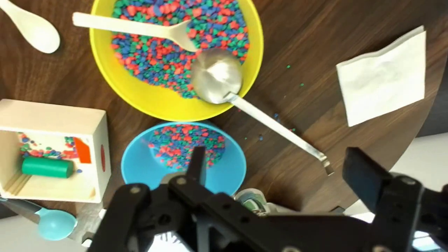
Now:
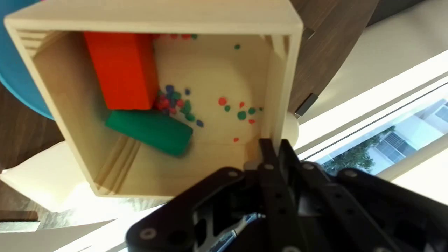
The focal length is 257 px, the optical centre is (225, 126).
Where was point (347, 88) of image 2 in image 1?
hidden
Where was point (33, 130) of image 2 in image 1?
hidden
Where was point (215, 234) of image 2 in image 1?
on the gripper
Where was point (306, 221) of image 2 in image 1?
on the gripper
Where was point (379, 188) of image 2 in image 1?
on the gripper
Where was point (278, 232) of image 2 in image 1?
on the gripper
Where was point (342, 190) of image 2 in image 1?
on the gripper
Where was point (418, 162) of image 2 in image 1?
out of view
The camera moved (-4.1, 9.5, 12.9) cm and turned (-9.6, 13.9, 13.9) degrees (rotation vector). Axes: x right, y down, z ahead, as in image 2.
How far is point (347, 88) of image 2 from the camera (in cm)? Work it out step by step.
Same point in image 1: hidden, so can't triangulate
Depth ≈ 90.2 cm
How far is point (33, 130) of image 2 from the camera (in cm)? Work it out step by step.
Same point in image 1: hidden, so can't triangulate
Depth ≈ 30.6 cm
